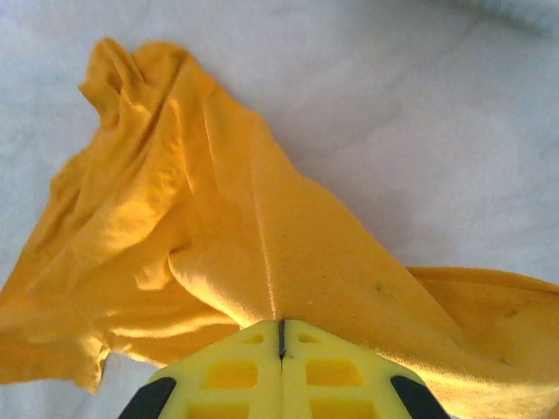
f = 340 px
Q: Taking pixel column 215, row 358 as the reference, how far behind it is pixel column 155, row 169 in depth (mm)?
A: around 298 millimeters
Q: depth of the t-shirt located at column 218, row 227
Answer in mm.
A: around 355 millimeters
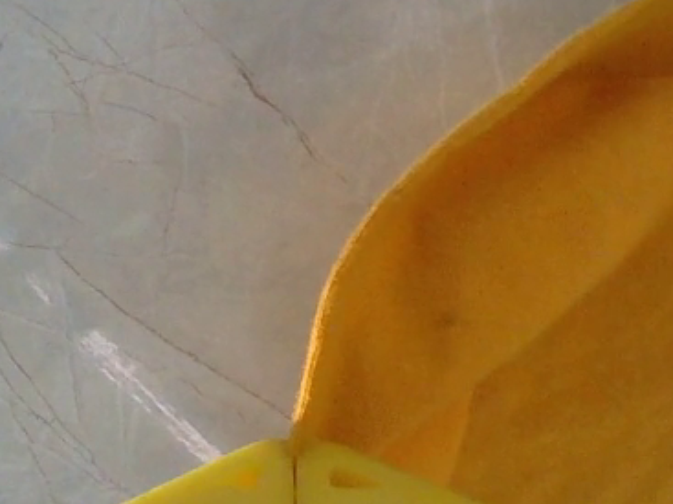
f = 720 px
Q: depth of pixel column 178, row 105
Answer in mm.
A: around 138 millimeters
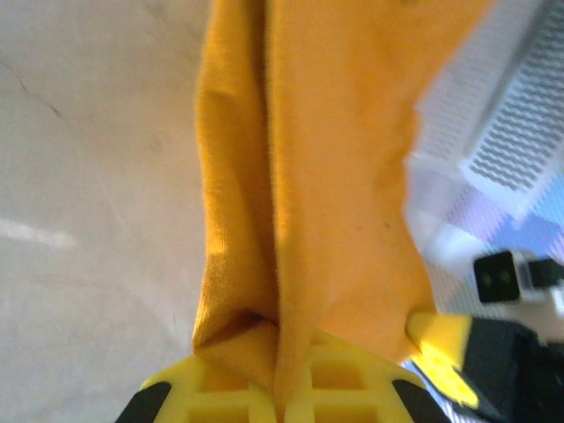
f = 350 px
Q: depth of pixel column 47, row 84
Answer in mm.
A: around 107 millimeters
